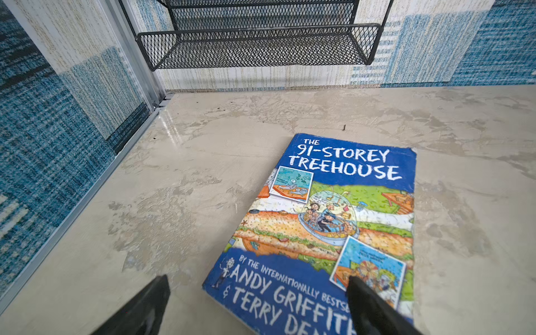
Are the gripper and the blue book @ [335, 194] aligned to within 3.5 centimetres? Reply YES or NO. Answer: NO
